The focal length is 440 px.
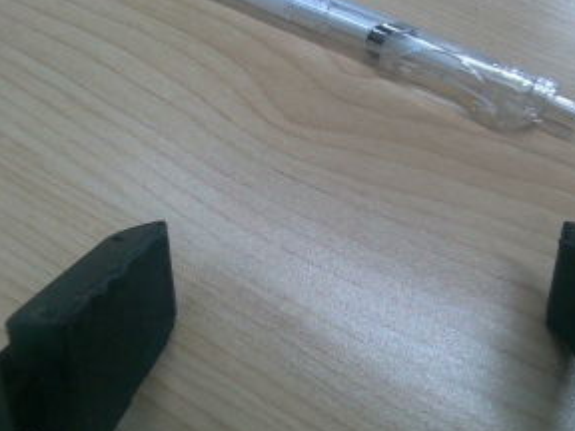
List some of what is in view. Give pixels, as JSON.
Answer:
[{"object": "clear pen", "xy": [420, 54]}]

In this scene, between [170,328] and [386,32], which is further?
[386,32]

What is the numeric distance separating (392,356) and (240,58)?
101mm

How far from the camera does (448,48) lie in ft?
0.41

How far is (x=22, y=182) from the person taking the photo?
0.12 metres

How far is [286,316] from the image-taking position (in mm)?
100

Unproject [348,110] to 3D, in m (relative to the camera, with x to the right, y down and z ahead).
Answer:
(0.018, -0.031, 0.127)

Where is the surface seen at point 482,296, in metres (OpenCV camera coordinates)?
(0.046, 0.019, 0.099)

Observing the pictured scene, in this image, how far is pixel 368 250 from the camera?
0.11 meters

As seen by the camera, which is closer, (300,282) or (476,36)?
(300,282)

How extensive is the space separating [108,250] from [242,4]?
0.11 meters

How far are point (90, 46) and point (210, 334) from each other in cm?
10.6

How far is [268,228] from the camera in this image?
0.11 m

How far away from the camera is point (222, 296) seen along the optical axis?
0.10 m

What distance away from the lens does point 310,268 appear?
106 millimetres

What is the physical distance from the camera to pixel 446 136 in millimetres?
120

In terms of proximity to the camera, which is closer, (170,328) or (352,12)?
(170,328)

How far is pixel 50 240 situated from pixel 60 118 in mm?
41
